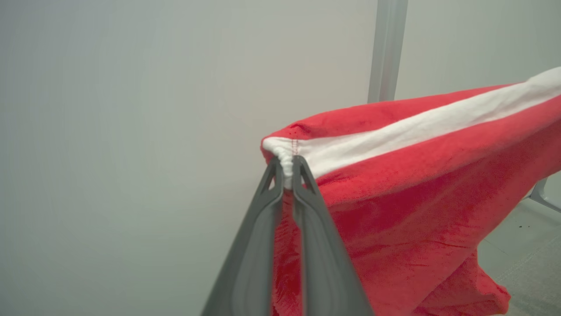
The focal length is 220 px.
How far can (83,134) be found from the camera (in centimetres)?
25.1

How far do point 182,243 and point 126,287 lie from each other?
128mm

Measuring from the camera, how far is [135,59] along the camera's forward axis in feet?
0.788

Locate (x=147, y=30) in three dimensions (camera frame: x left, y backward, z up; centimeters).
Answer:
(15.0, -23.3, 13.5)

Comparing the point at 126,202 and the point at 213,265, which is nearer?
the point at 126,202

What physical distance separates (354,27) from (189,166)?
12.33 inches

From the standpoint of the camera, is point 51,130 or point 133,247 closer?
point 51,130

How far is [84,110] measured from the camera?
24.2cm

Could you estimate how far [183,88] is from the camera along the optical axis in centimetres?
26.8

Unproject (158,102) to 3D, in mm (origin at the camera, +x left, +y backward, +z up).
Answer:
(153, -265, 61)

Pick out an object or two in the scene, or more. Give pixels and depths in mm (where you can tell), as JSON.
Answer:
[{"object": "garment", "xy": [416, 184]}, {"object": "post", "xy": [388, 48], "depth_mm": 334}]

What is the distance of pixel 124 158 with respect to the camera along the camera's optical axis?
0.277m

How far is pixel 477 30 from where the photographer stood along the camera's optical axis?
37.7 cm

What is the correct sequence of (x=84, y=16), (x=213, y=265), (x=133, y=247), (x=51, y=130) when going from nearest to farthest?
(x=84, y=16), (x=51, y=130), (x=133, y=247), (x=213, y=265)

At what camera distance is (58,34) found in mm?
214

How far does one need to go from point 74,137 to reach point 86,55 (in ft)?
0.324

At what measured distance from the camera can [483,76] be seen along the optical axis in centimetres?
42.8

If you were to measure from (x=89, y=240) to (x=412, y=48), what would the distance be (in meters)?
0.588
